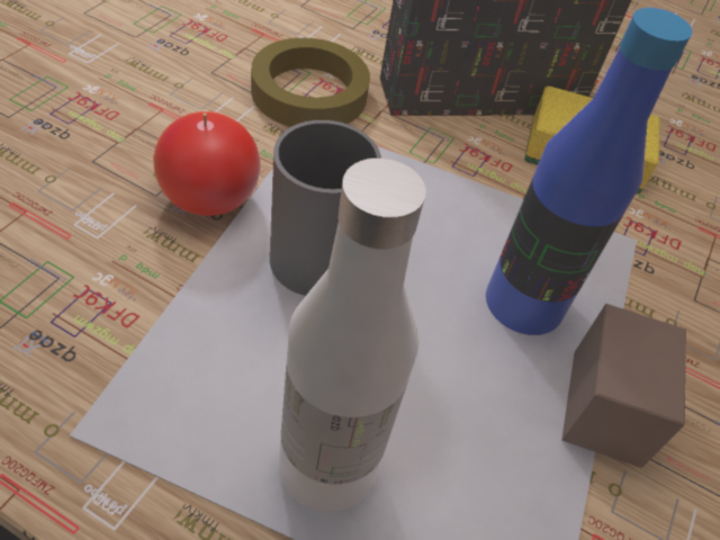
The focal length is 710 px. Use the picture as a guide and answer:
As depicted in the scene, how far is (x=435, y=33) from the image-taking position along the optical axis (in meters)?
0.595

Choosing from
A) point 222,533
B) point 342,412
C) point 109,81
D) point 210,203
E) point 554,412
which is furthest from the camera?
point 109,81

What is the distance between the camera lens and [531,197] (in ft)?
1.451

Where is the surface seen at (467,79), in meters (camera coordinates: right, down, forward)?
(0.097, -0.171, 0.638)

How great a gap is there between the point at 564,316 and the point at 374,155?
18.2 cm

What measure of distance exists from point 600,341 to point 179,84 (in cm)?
43.3

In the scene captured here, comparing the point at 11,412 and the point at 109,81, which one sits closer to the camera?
the point at 11,412

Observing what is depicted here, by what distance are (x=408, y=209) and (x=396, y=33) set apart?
1.372ft

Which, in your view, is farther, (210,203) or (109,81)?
(109,81)

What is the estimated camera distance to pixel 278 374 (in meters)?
0.465

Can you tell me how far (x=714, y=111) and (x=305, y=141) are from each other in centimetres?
47.7

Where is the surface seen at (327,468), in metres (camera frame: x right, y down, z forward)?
(-0.017, 0.102, 0.366)

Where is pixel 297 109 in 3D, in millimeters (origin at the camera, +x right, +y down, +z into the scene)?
(-54, -138, 610)

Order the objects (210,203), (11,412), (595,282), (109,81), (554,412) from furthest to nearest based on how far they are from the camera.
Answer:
(109,81), (595,282), (210,203), (554,412), (11,412)

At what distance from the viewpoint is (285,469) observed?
0.401 metres

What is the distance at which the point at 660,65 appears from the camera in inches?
14.01

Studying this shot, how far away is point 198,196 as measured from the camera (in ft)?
1.653

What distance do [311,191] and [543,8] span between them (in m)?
0.299

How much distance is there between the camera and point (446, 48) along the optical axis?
0.609m

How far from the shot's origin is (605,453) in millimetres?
454

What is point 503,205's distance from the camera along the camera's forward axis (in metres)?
0.596

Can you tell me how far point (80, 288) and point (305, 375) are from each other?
25.0 cm
